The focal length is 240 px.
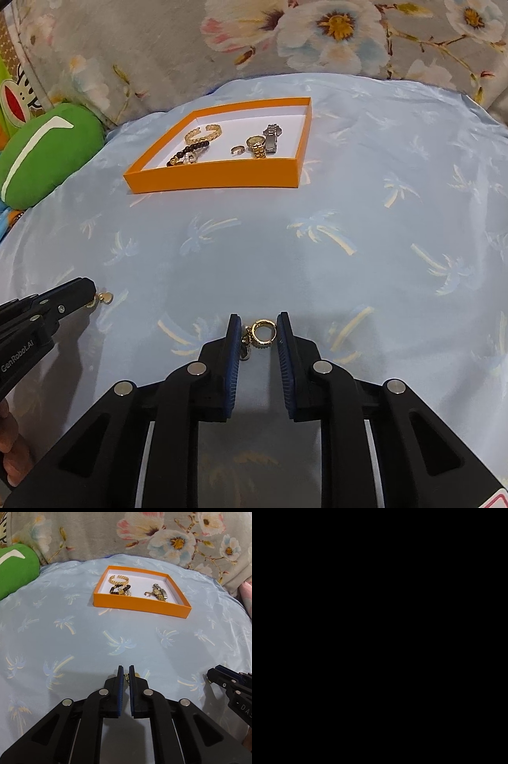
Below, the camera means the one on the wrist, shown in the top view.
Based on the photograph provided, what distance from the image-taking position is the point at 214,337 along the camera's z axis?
13.1 cm

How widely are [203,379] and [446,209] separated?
22.3cm

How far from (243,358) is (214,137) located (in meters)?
0.31

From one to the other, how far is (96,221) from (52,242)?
0.09 m

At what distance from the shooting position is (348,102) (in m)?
0.31

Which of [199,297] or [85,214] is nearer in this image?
[199,297]

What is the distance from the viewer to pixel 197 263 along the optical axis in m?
0.17

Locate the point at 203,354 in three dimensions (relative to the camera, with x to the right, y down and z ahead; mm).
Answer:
(-21, 41, 91)

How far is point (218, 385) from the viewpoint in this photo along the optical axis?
0.241 ft

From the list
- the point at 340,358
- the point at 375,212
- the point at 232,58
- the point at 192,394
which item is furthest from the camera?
the point at 232,58

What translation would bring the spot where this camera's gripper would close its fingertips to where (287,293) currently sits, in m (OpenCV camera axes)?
(0.016, -0.018, 0.015)

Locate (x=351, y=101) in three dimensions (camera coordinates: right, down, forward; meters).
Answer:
(0.154, -0.248, 0.310)

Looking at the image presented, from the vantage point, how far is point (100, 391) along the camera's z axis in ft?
0.37

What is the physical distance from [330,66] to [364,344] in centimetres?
50.0

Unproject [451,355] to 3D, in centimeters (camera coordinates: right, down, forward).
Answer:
(10.9, 5.5, 9.1)

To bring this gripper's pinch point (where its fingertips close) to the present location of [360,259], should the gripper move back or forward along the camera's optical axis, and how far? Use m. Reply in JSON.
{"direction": "forward", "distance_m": 0.021}

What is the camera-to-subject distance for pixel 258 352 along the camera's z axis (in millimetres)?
121

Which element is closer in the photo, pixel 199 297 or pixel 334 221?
pixel 199 297

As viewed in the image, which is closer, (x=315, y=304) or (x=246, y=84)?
(x=315, y=304)

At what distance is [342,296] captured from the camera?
13.4 cm

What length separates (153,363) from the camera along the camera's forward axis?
0.409 feet

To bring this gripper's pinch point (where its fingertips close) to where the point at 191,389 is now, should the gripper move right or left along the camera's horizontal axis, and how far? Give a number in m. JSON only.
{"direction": "left", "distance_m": 0.025}

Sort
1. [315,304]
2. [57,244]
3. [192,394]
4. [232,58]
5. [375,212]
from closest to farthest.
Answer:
[192,394] < [315,304] < [375,212] < [57,244] < [232,58]

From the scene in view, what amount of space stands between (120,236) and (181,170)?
9.1cm

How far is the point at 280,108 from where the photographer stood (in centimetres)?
33.3

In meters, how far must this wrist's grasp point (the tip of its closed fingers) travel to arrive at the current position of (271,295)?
0.02

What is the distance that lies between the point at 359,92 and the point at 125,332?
18.13 inches
